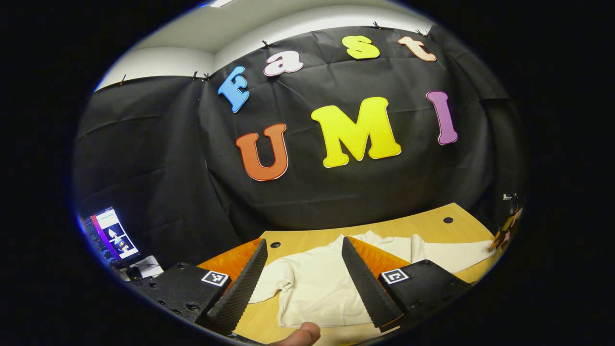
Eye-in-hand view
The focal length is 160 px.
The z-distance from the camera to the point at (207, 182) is 815 millimetres.
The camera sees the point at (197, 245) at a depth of 702 millimetres.
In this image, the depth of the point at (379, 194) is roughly 605 millimetres.
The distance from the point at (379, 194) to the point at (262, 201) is 573 millimetres.
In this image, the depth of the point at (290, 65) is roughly 605 millimetres.
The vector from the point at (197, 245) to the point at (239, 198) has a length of 484 millimetres.
